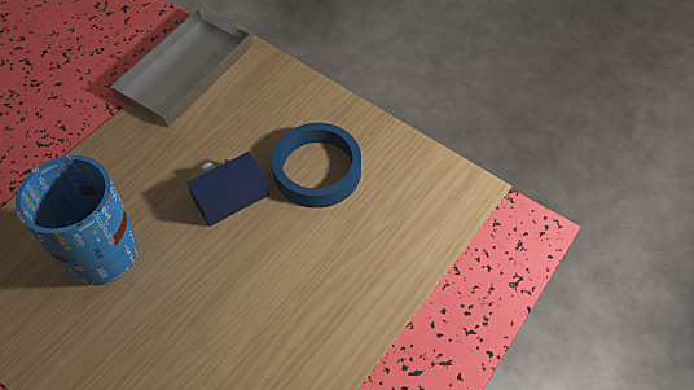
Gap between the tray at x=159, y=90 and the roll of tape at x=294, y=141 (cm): 12.6
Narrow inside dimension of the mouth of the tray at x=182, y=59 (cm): 7.8
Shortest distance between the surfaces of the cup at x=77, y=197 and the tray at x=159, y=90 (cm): 12.7
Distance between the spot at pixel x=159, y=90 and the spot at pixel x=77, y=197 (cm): 19.4
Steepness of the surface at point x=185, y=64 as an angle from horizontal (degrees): 0
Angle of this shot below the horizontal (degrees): 58
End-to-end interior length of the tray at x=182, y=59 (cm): 15.1
